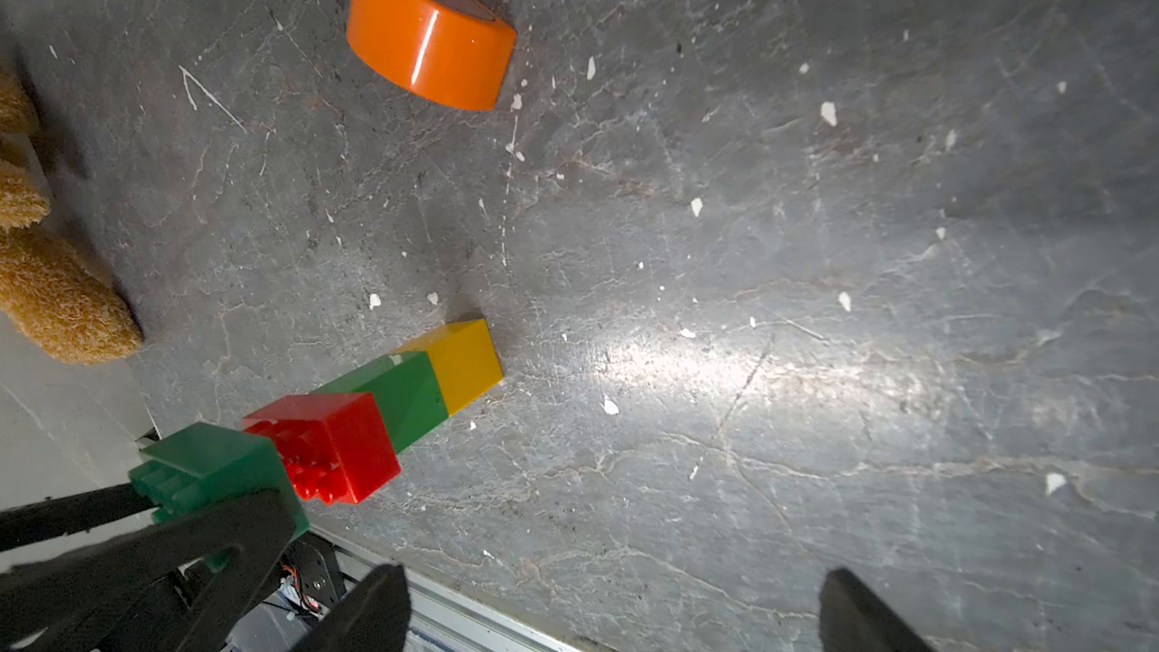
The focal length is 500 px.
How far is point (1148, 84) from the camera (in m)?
0.12
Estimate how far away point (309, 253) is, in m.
0.31
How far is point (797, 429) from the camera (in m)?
0.19
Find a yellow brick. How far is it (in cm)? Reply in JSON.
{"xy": [459, 350], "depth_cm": 24.0}
